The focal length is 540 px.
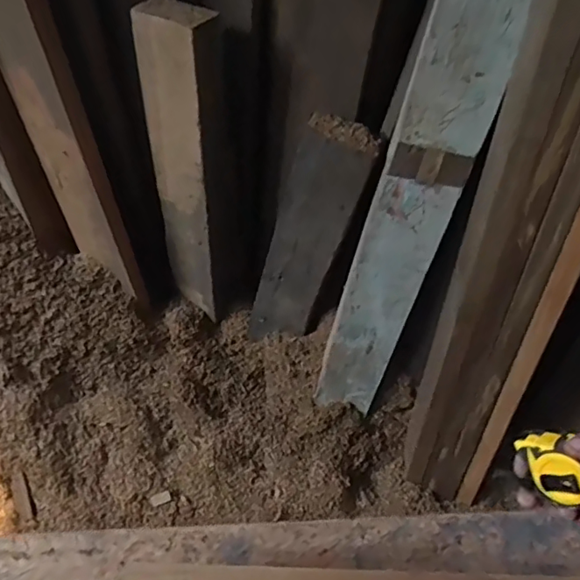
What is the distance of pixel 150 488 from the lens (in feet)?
3.568

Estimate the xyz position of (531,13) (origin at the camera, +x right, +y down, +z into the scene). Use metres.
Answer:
(0.282, -0.323, 0.636)

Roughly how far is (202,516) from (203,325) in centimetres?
39.3

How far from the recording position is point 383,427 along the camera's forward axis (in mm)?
1215

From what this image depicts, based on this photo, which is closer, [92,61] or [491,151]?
[491,151]

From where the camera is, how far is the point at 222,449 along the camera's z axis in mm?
1139

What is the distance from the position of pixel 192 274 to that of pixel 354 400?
438 millimetres

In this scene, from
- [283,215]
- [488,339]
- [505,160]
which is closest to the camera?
[505,160]

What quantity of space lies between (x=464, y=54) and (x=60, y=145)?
2.166ft

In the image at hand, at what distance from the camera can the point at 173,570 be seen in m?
0.584

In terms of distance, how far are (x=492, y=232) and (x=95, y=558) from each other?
68.3 centimetres

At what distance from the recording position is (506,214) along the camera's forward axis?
2.411 feet

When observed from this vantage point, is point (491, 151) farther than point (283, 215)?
No

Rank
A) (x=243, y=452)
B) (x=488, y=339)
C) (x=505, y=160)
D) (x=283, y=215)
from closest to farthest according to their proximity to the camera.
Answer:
(x=505, y=160)
(x=488, y=339)
(x=283, y=215)
(x=243, y=452)

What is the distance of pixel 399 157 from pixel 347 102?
0.131m

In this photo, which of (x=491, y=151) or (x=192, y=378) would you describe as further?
(x=192, y=378)

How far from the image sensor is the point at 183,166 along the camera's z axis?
0.940 m

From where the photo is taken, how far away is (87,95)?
0.910 metres

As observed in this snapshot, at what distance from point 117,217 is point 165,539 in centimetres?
58.9

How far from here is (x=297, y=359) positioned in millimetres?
1168

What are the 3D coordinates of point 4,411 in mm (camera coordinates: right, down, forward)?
(-563, 240, 1073)

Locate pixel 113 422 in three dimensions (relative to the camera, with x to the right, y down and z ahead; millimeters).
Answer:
(-366, 275, 1127)

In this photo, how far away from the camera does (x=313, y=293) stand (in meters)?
1.060
